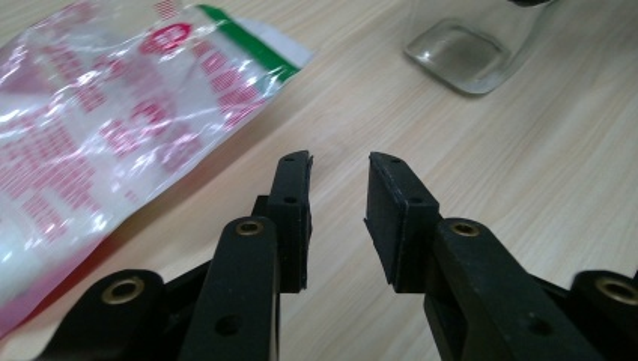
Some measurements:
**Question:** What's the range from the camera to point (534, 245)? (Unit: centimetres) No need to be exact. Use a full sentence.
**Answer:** In this image, the depth of point (534, 245) is roughly 17 centimetres.

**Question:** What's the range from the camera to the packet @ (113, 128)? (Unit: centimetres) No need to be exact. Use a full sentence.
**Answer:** In this image, the depth of the packet @ (113, 128) is roughly 15 centimetres.

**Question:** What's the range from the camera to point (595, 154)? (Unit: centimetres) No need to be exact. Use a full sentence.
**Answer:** In this image, the depth of point (595, 154) is roughly 20 centimetres.

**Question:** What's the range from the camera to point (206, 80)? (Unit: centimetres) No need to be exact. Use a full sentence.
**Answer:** In this image, the depth of point (206, 80) is roughly 16 centimetres.

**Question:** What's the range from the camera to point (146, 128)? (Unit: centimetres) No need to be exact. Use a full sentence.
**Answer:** In this image, the depth of point (146, 128) is roughly 15 centimetres.

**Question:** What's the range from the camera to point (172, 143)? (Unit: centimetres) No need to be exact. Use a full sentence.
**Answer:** In this image, the depth of point (172, 143) is roughly 15 centimetres.

